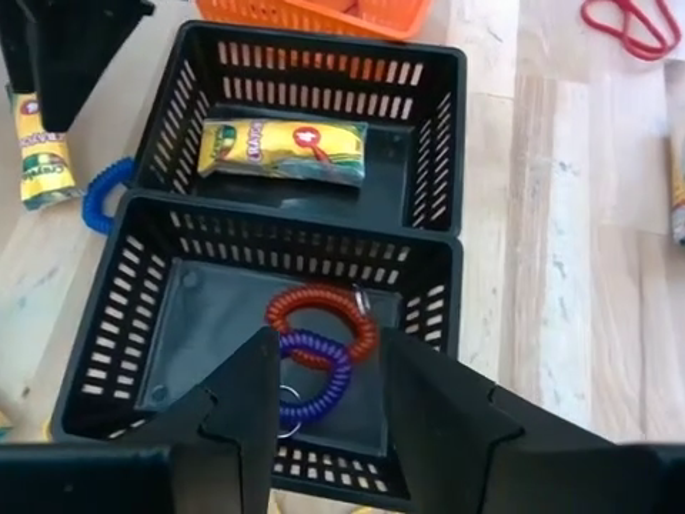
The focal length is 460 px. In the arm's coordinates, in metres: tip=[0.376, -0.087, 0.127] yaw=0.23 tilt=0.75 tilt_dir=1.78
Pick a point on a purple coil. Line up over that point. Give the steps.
Purple coil: at (310, 383)
Spot straight below the gripper: (299, 401)
Error right in the picture ≈ 0.005 m
Error up in the picture ≈ 0.009 m
Picture right, in the arm's axes = (cos(yaw), sin(yaw)) = (cos(0.23), sin(0.23)) = (0.974, 0.228)
Picture up, in the arm's axes = (-sin(yaw), cos(yaw)) = (-0.228, 0.974)
Move = error right × picture right + error up × picture up = 0.005 × (0.974, 0.228) + 0.009 × (-0.228, 0.974) = (0.003, 0.010) m
Goal = tip + move = (0.376, -0.087) + (0.003, 0.010) = (0.379, -0.077) m
Length of the move = √(0.003² + 0.010²) = 0.010 m
Lined up to begin with (within 0.02 m)? 0.010 < 0.02, so yes
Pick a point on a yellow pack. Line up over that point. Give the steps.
Yellow pack: at (283, 150)
Spot straight below the gripper: (299, 401)
Error right in the picture ≈ -0.009 m
Error up in the picture ≈ 0.130 m
Picture right, in the arm's axes = (cos(yaw), sin(yaw)) = (cos(0.23), sin(0.23)) = (0.974, 0.228)
Picture up, in the arm's axes = (-sin(yaw), cos(yaw)) = (-0.228, 0.974)
Move = error right × picture right + error up × picture up = -0.009 × (0.974, 0.228) + 0.130 × (-0.228, 0.974) = (-0.038, 0.125) m
Goal = tip + move = (0.376, -0.087) + (-0.038, 0.125) = (0.338, 0.038) m
Length of the move = √((-0.038)² + 0.125²) = 0.131 m
Lined up to begin with (within 0.02 m)? 0.131 ≥ 0.02, so no
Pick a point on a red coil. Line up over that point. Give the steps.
Red coil: at (318, 323)
Spot straight below the gripper: (299, 401)
Error right in the picture ≈ 0.010 m
Error up in the picture ≈ 0.040 m
Picture right, in the arm's axes = (cos(yaw), sin(yaw)) = (cos(0.23), sin(0.23)) = (0.974, 0.228)
Picture up, in the arm's axes = (-sin(yaw), cos(yaw)) = (-0.228, 0.974)
Move = error right × picture right + error up × picture up = 0.010 × (0.974, 0.228) + 0.040 × (-0.228, 0.974) = (0.001, 0.041) m
Goal = tip + move = (0.376, -0.087) + (0.001, 0.041) = (0.377, -0.046) m
Length of the move = √(0.001² + 0.041²) = 0.041 m
Lined up to begin with (within 0.02 m)? 0.041 ≥ 0.02, so no
